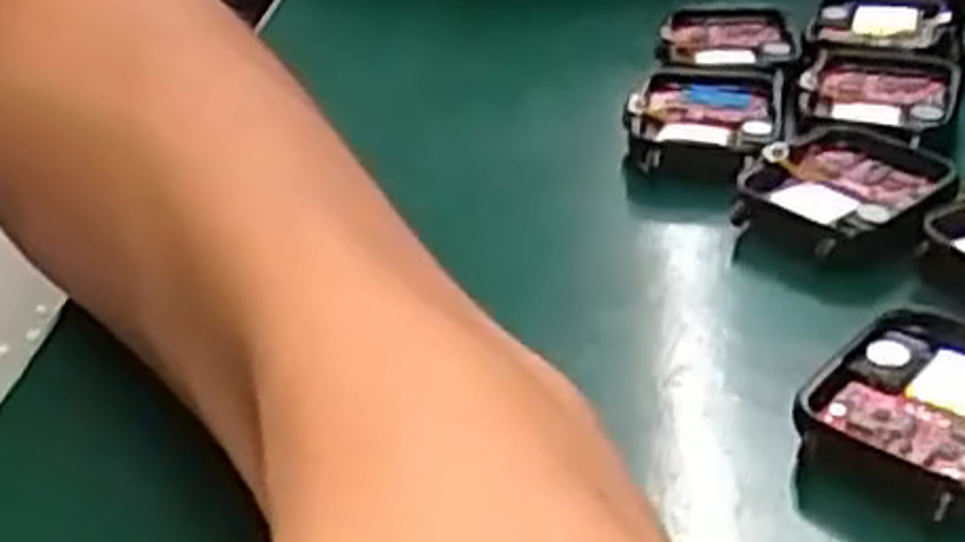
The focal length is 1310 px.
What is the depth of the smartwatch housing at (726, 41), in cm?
37.2
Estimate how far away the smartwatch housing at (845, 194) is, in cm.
29.7
